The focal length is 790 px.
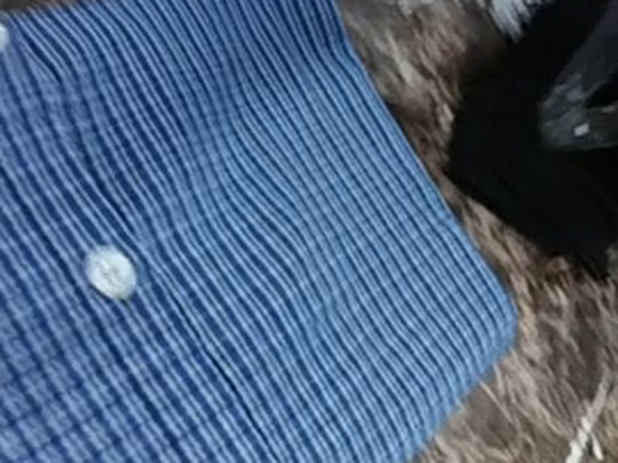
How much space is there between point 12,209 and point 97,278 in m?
0.03

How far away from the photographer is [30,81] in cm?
22.9

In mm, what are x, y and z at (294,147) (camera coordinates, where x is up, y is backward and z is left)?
(31, -289, 5)

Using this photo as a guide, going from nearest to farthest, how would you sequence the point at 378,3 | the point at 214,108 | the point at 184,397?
1. the point at 184,397
2. the point at 214,108
3. the point at 378,3

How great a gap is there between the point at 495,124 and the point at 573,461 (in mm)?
188

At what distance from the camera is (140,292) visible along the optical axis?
22.9 cm

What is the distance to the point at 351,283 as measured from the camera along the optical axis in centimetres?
28.0

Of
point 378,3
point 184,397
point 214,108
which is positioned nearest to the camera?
point 184,397

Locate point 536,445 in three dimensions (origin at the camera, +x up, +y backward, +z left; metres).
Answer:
(-0.108, -0.368, -0.109)

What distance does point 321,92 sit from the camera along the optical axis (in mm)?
309

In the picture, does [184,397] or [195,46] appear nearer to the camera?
[184,397]

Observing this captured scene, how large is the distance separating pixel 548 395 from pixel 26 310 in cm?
27.5

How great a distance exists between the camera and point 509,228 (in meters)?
0.42

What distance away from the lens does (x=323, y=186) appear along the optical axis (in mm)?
289

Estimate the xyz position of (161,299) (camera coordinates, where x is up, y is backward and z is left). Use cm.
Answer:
(-2.0, -23.2, 4.4)

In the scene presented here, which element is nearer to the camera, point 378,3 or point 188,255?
point 188,255

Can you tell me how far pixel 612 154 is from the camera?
1.415 ft

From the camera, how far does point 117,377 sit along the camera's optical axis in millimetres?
216

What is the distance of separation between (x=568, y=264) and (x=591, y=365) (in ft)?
0.20

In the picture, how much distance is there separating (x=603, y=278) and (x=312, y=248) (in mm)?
249

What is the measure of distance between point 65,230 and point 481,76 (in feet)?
0.96

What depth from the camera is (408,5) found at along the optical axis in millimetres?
437
